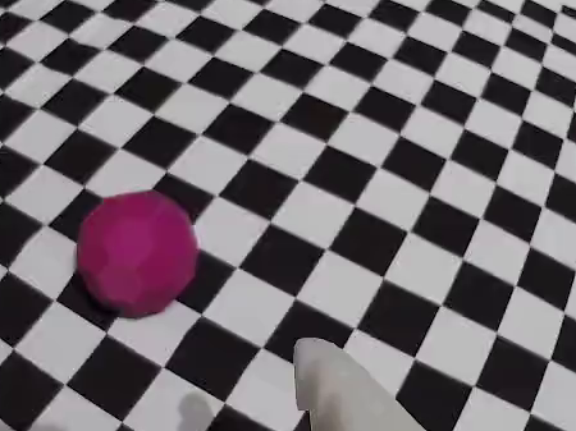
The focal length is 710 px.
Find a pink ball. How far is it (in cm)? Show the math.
Location: (136, 239)
Edge pixels: (93, 295), (180, 208)
Size in pixels = sqrt((180 - 93)**2 + (295 - 208)**2) = 123 px
True size ~ 3.4 cm
Distance = focal length * true size / size in pixels = 710 * 3.4 / 123 = 19.6 cm
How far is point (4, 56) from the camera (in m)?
0.27
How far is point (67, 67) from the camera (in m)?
0.27
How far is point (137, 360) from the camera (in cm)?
19.6
